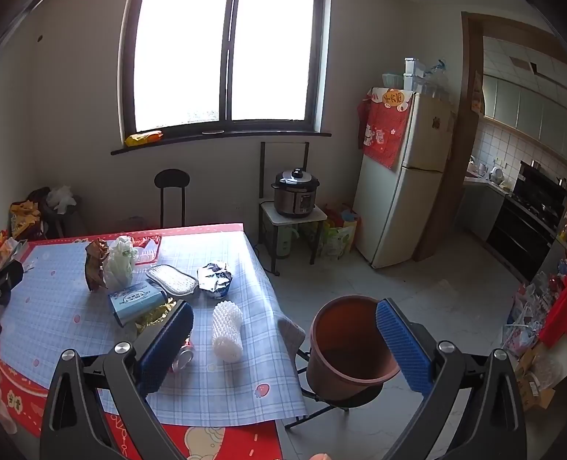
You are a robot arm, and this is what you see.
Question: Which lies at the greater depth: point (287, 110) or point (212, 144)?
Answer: point (287, 110)

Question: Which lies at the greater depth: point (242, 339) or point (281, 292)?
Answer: point (281, 292)

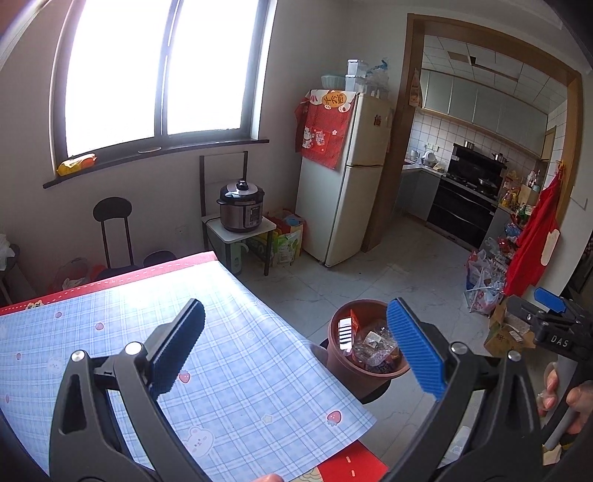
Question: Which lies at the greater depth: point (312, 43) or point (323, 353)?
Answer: point (312, 43)

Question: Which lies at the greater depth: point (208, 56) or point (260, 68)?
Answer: point (260, 68)

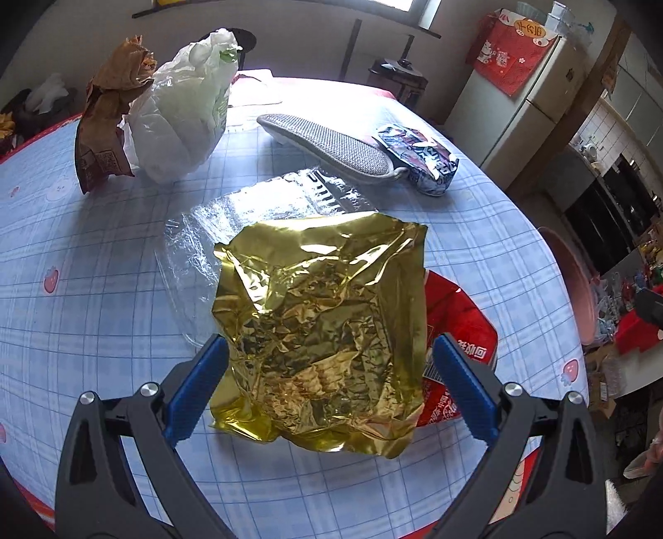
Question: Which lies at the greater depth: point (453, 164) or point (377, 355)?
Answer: point (453, 164)

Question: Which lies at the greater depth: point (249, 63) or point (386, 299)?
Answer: point (249, 63)

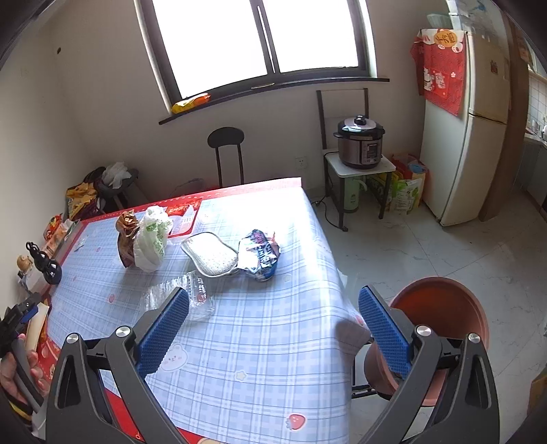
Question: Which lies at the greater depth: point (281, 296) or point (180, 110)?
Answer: point (180, 110)

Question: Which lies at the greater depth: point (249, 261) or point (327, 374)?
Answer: point (249, 261)

